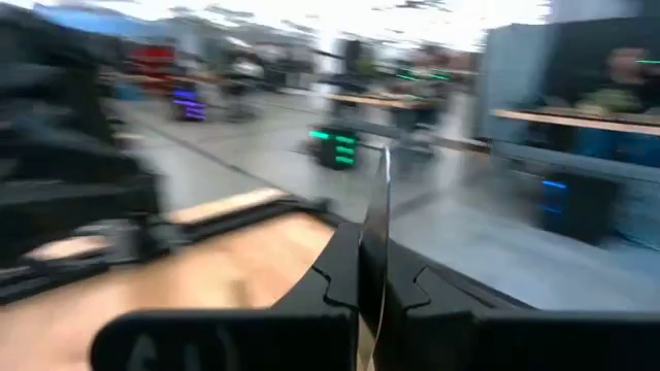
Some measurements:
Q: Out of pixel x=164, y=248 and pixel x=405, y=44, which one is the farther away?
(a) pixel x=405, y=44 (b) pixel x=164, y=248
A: (a) pixel x=405, y=44
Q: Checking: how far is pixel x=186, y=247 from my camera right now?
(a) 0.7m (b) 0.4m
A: (a) 0.7m
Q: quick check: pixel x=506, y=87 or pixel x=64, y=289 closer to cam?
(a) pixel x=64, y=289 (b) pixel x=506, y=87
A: (a) pixel x=64, y=289
